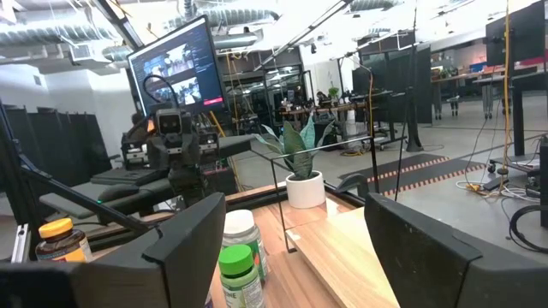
Prompt: Identify whichever of the spot at <274, 75> and the spot at <185, 90> lies farther from the camera.
[A] the spot at <274, 75> [B] the spot at <185, 90>
Response: A

Prompt: Identify whichever of the spot at <413, 251> and the spot at <132, 223> lies farther from the camera.
[A] the spot at <413, 251> [B] the spot at <132, 223>
Response: B

Prompt: Identify whichever of the spot at <92, 133> and the spot at <412, 88> lies farther from the camera.
[A] the spot at <412, 88> [B] the spot at <92, 133>
Response: B

Prompt: Where along the depth axis is the spot at <299, 77>, counting from the camera?
[A] 504 cm [B] 1833 cm [C] 775 cm [D] 1192 cm
Response: A

Prompt: Between the spot at <299, 77> and the spot at <274, 75>, what's the distance?
[A] 45 cm [B] 23 cm
Response: A

Prompt: Please compute the straight-line distance between the spot at <413, 251> and the spot at <185, 90>.
[A] 85 cm [B] 125 cm
Response: B

